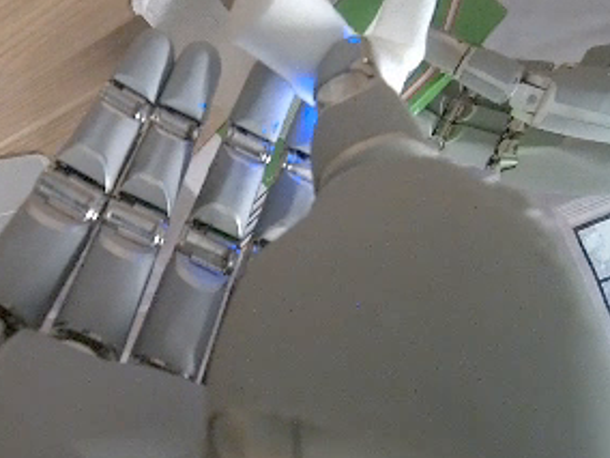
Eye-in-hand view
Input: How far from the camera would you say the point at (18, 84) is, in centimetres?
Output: 32cm.
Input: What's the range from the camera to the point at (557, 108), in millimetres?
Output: 279mm.
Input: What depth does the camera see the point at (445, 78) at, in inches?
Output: 12in.
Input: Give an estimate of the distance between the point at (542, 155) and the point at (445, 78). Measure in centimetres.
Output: 7cm.
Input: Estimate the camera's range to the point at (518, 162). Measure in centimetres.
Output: 35cm.
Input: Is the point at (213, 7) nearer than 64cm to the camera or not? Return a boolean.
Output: True
